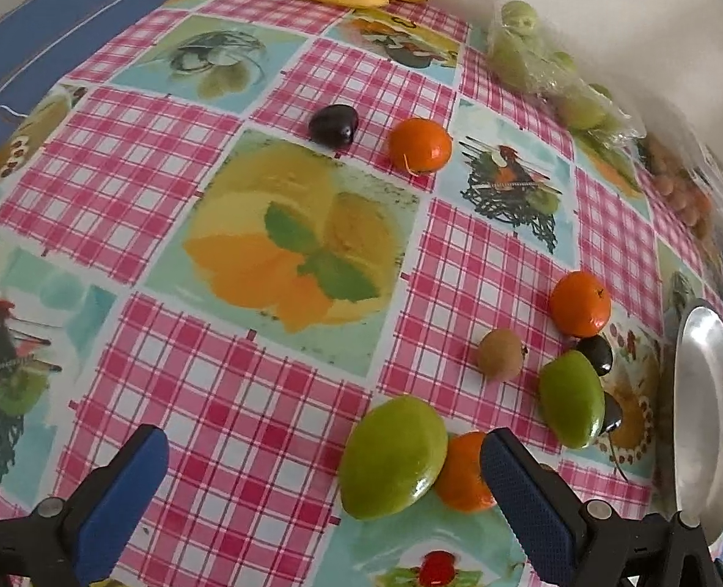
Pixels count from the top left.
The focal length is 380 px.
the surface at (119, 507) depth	6.3 cm
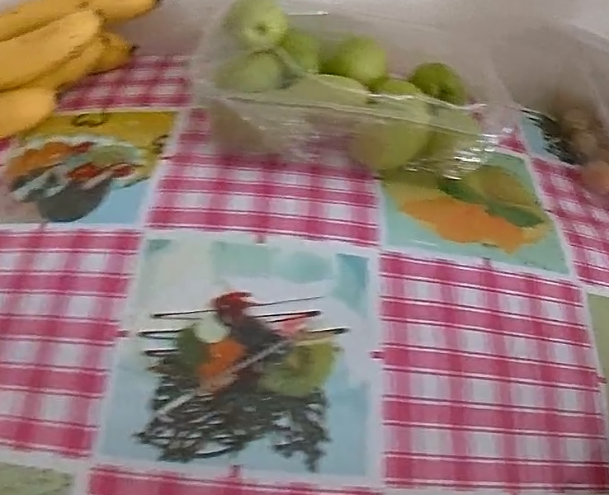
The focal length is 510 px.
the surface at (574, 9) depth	34.5 cm
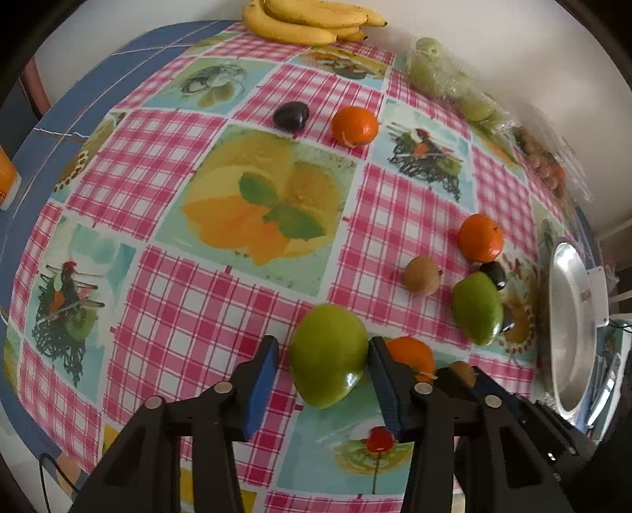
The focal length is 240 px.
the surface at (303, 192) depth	16.2 cm
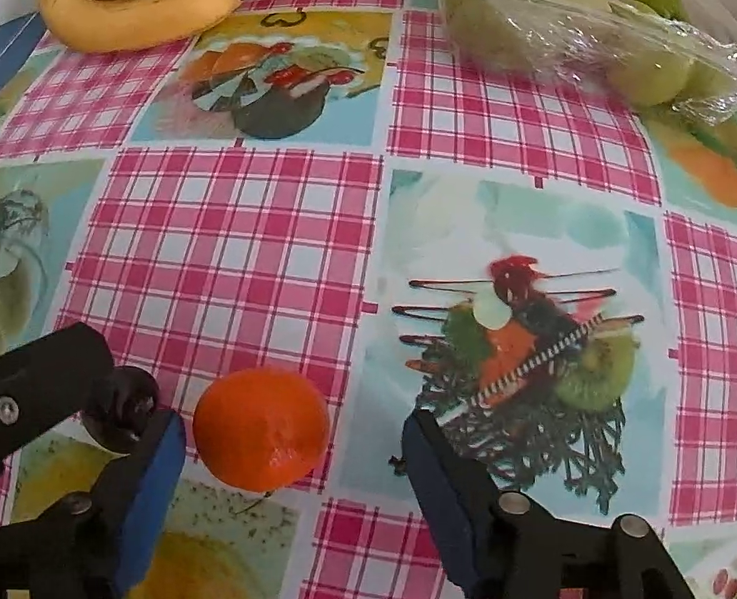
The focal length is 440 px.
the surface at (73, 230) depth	16.2 cm
